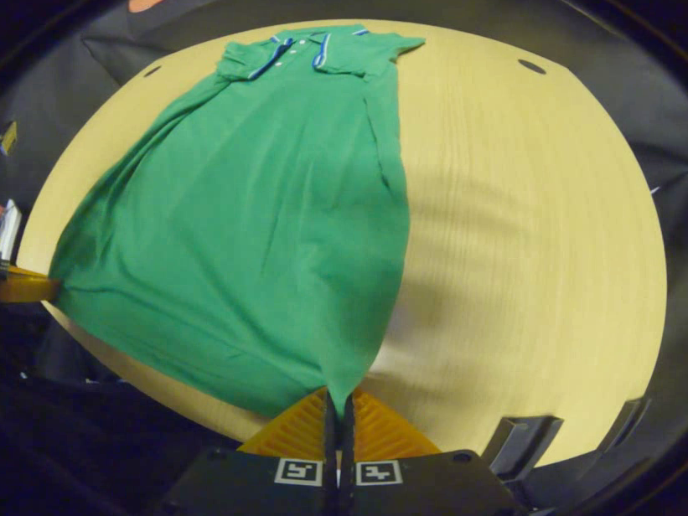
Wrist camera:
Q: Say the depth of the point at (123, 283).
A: 172 millimetres from the camera.
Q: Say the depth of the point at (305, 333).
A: 154 millimetres from the camera.
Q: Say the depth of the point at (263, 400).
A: 146 millimetres from the camera.
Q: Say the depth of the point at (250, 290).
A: 167 millimetres from the camera.
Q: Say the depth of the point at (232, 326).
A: 159 millimetres from the camera.
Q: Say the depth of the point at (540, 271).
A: 158 millimetres from the camera.
